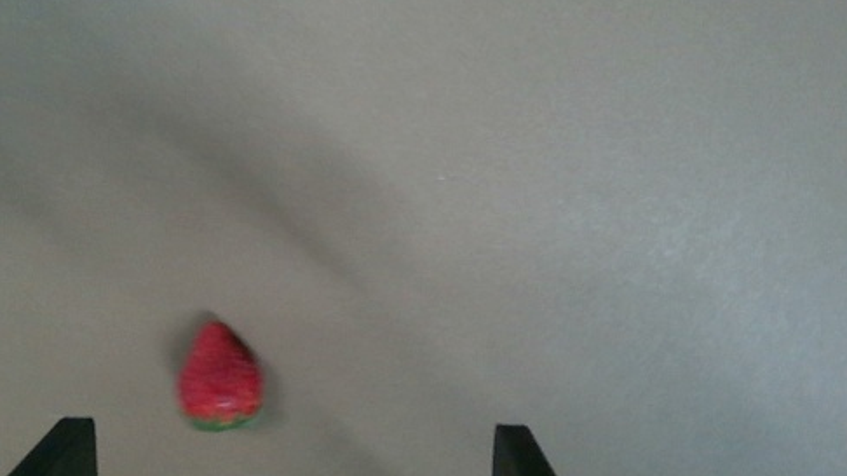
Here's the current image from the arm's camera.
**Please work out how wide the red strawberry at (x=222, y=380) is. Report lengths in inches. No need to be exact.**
roughly 1 inch

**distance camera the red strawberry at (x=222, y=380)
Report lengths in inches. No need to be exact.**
roughly 9 inches

